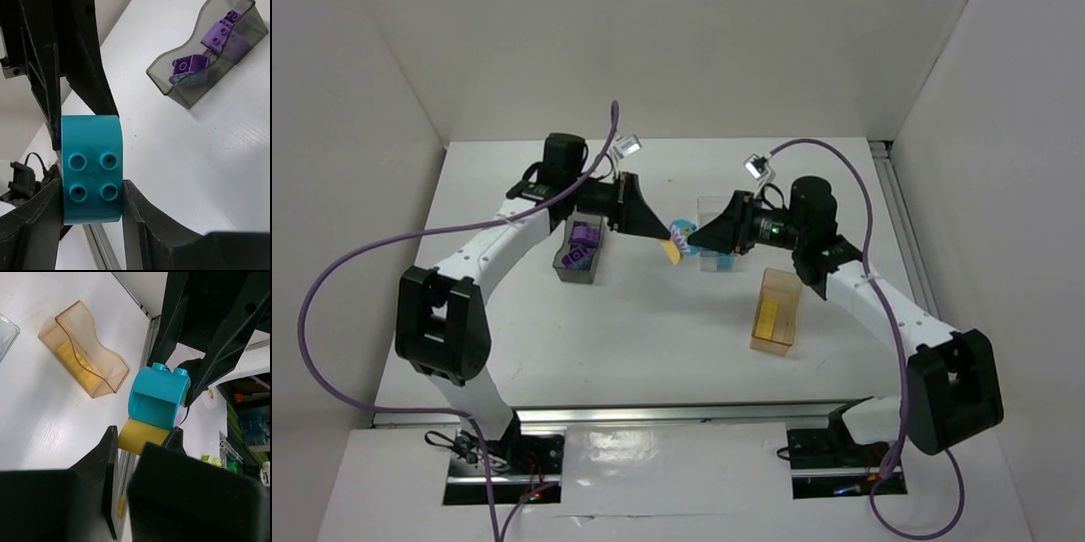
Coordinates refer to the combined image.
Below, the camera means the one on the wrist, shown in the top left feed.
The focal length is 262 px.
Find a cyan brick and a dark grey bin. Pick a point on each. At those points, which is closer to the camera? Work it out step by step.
Cyan brick: at (91, 169), depth ≈ 13.3 cm
Dark grey bin: at (177, 86), depth ≈ 38.2 cm
Depths: 13.3 < 38.2
Answer: cyan brick
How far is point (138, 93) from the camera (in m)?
0.538
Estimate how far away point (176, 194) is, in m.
0.395
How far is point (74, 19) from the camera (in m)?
0.173
